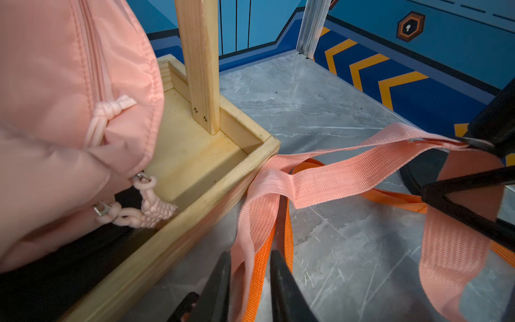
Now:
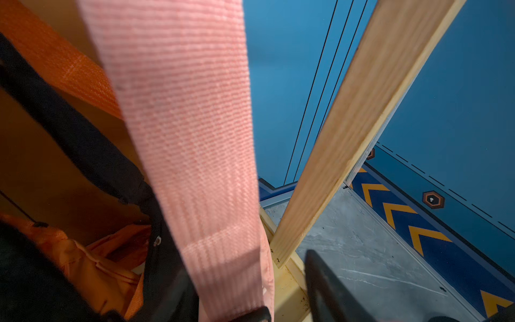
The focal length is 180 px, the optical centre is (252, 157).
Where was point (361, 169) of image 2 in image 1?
[324, 29]
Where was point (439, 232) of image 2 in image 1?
[414, 72]
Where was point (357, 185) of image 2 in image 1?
[320, 55]
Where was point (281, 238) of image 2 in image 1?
[191, 63]
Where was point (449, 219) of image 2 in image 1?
[428, 46]
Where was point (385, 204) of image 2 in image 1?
[351, 66]
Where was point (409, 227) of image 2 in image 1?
[379, 82]
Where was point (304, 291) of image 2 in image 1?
[246, 152]
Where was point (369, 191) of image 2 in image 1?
[334, 56]
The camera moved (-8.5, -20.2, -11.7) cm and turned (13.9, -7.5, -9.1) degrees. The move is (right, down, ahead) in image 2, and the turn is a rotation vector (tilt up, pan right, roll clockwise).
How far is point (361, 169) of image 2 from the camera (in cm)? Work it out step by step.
Match in image 1: (324, 29)
Lens distortion: small, but non-square pixels can throw off triangulation
Estimated depth ≈ 63.4 cm
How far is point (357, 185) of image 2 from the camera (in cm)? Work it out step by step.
Match in image 1: (320, 55)
Lens distortion: small, but non-square pixels can throw off triangulation
Estimated depth ≈ 66.2 cm
